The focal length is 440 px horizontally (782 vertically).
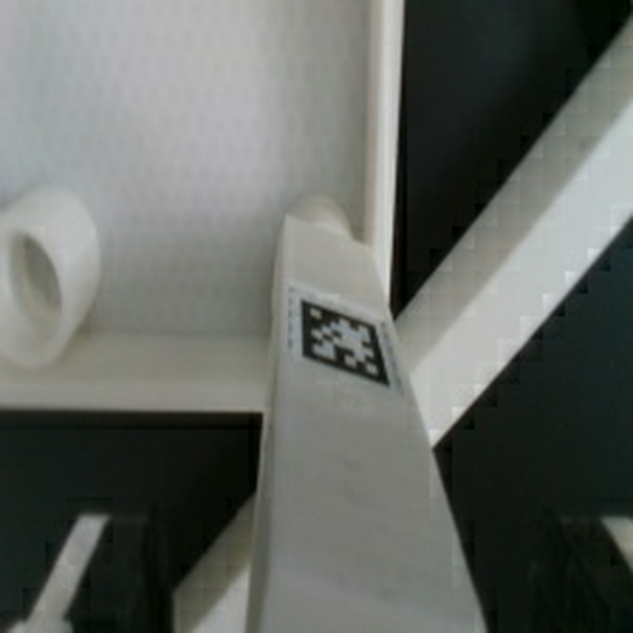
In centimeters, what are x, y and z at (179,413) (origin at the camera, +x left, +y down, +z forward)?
(6.3, 2.6, 19.9)

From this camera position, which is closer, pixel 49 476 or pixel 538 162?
pixel 538 162

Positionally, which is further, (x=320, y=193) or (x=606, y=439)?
(x=606, y=439)

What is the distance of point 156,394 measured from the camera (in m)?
0.177

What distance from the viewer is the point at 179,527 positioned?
0.211 metres

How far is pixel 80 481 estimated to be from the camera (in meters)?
0.204

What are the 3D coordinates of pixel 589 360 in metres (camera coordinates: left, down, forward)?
(-0.122, 0.012, 0.204)

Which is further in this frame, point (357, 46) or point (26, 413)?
point (26, 413)

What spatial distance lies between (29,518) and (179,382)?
92 mm

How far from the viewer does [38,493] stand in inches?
8.03

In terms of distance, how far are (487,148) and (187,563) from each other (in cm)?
17.2

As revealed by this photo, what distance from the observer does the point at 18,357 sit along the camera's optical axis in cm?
16.4

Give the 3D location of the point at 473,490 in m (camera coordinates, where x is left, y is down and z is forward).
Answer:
(-0.073, 0.048, 0.216)

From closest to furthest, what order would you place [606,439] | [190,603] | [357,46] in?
[357,46] → [190,603] → [606,439]

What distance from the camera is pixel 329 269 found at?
0.444 feet

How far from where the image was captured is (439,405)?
0.173 metres

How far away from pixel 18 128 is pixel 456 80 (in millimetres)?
168

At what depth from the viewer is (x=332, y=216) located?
0.574ft

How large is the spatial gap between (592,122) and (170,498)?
0.195m

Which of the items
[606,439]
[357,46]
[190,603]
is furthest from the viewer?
[606,439]

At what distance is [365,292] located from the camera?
0.439 ft

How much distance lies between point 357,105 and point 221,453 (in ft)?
0.345

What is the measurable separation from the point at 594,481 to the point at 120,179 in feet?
0.750
